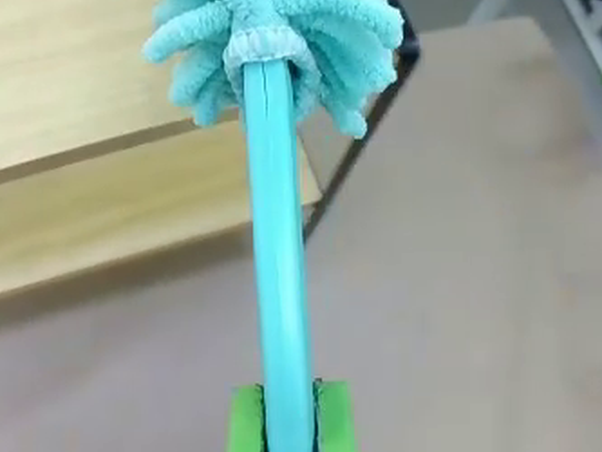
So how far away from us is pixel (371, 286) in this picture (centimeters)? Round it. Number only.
62

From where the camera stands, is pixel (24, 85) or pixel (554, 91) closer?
pixel (24, 85)

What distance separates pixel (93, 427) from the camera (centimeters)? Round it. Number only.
53

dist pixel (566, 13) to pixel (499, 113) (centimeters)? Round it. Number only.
155

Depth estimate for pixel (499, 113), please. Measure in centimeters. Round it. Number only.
71

